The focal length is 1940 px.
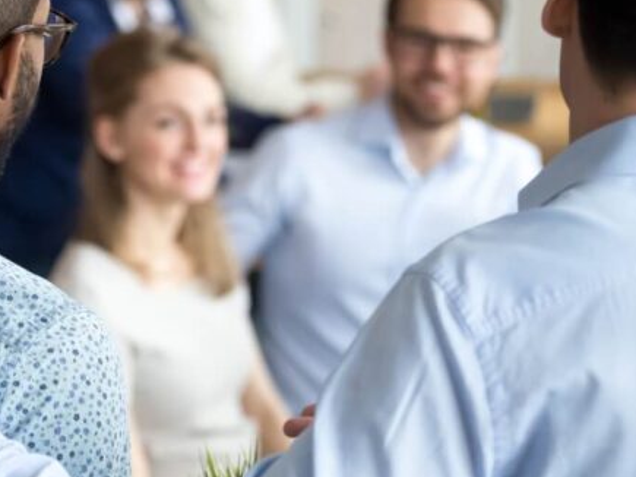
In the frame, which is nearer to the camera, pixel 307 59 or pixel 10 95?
pixel 10 95

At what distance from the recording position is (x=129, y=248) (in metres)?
2.98

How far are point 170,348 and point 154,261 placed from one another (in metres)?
0.15

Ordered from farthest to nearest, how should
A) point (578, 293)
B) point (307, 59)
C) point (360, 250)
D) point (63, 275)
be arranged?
point (307, 59) → point (360, 250) → point (63, 275) → point (578, 293)

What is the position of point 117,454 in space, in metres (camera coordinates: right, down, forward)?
(-0.14, 0.15, 1.32)

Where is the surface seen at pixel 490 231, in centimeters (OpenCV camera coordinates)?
(11, 0, 124)

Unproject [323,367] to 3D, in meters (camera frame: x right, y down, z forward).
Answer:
(0.01, 0.24, 3.56)

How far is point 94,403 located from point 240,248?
2179 mm

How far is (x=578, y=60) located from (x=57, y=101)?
2.56m

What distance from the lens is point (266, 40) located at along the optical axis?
16.2 feet

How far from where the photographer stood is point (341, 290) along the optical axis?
137 inches

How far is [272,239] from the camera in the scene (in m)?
3.53

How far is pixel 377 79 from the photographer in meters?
3.98

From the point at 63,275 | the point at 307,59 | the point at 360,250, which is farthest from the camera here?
the point at 307,59

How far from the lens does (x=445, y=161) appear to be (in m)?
3.59

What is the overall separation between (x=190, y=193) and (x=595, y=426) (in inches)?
73.5

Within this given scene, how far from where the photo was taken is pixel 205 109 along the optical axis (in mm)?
3106

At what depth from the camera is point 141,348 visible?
9.59 feet

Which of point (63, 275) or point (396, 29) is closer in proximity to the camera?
point (63, 275)

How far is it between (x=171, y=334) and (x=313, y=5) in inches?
123

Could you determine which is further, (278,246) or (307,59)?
(307,59)

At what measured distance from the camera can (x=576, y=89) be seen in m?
1.33

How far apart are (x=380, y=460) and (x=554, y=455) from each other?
0.11m
